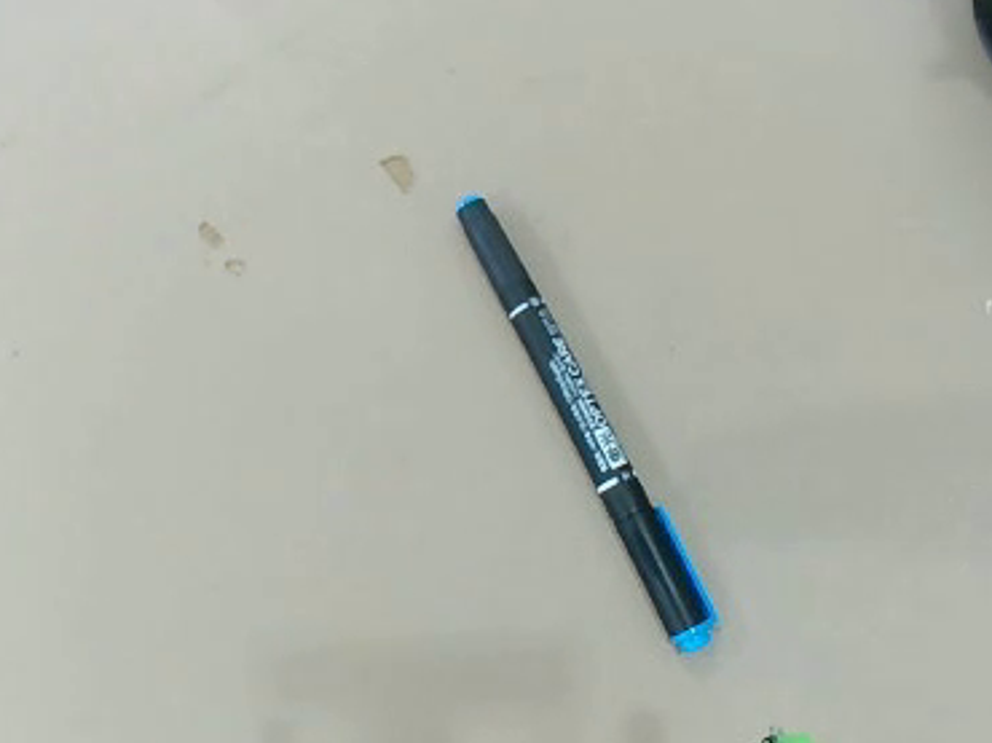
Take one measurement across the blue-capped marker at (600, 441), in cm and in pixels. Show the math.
Real span ~ 13.1 cm
Endpoints: (477, 198), (703, 645)
Apparent span = sqrt((703 - 477)**2 + (645 - 198)**2) = 501 px
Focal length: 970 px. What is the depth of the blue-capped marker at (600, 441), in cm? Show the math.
Depth = focal length * real span / apparent span = 970 * 13.1 / 501 = 25.4 cm
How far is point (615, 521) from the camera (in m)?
0.240
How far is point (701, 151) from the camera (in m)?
0.253
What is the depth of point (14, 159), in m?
0.286
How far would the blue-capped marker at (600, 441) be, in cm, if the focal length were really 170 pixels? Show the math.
Depth = focal length * real span / apparent span = 170 * 13.1 / 501 = 4.4 cm
